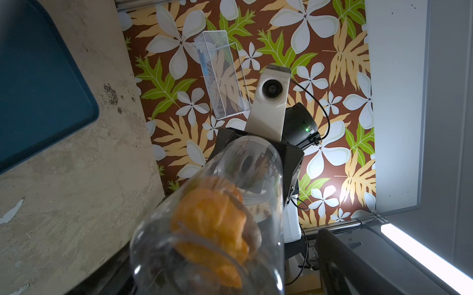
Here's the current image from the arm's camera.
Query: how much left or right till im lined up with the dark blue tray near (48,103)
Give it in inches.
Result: 13.2in left.
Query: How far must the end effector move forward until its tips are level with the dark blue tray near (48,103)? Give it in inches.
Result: 9.3in.
